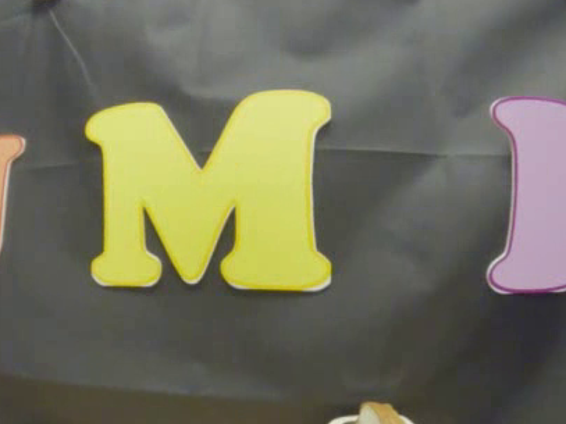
Q: Of the spot at pixel (495, 353) and the spot at pixel (57, 116), which sits deeper in the scene?
A: The spot at pixel (57, 116)
Q: Distance of the spot at pixel (2, 346) from the lens? Measure in centimeters.
A: Approximately 62.3 cm
Q: Tell me the distance from the viewpoint to the spot at pixel (159, 260). Measure in centimeters.
A: Approximately 61.3 cm
Q: Straight-line distance, the spot at pixel (495, 353) to the spot at pixel (344, 388)? Measure in centimeters.
A: Approximately 22.7 cm
